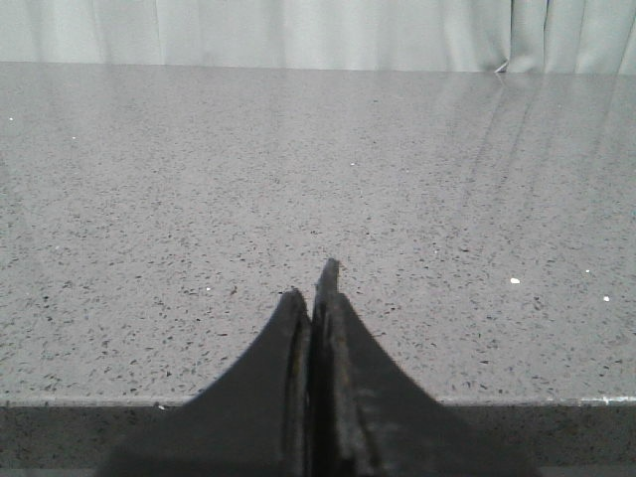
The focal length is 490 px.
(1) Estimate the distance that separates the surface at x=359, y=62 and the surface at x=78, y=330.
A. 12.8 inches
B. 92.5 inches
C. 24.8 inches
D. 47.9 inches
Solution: C.
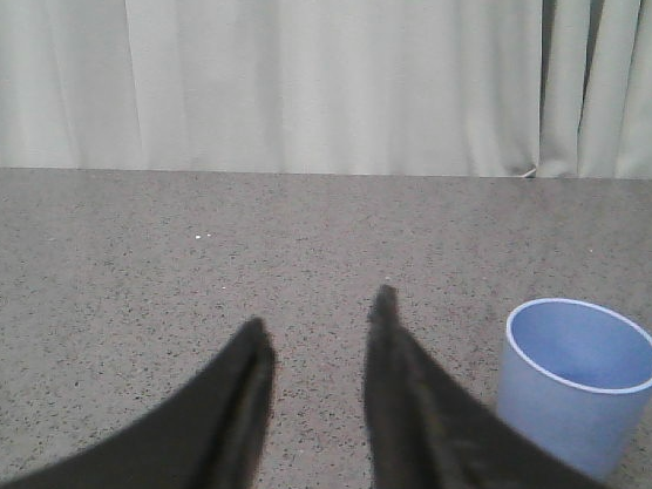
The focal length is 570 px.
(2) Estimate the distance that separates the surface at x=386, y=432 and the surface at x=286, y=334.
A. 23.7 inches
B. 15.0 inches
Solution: B.
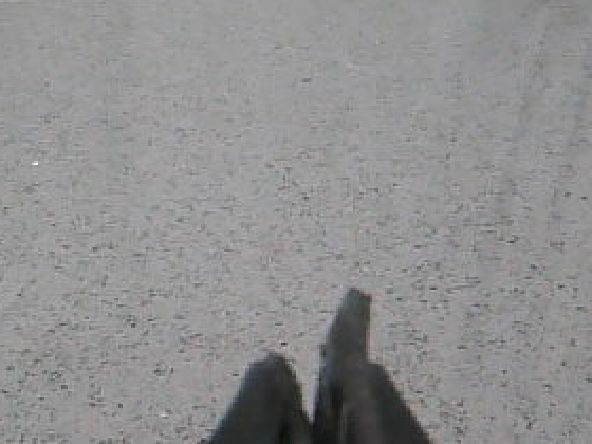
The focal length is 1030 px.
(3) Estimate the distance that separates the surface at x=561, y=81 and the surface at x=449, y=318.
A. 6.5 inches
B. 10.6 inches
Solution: B.
